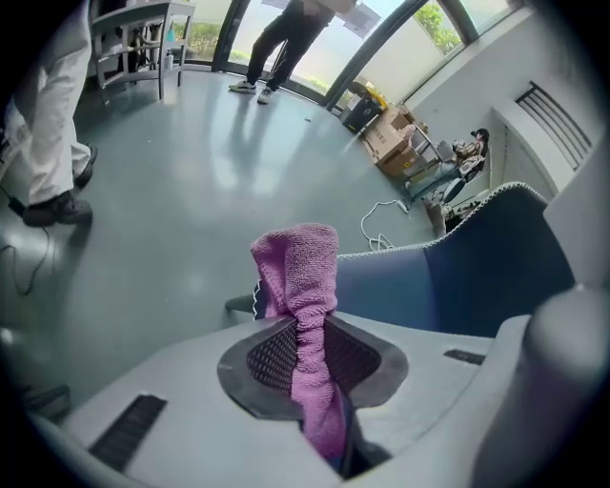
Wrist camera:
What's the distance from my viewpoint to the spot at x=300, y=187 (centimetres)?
77.5 centimetres
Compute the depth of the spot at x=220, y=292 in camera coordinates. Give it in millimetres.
420 millimetres
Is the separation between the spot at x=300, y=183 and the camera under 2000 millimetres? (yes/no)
yes
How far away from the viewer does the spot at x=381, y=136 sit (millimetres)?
1460 millimetres
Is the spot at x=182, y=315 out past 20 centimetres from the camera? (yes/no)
yes
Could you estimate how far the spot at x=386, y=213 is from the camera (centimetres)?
123.2 centimetres
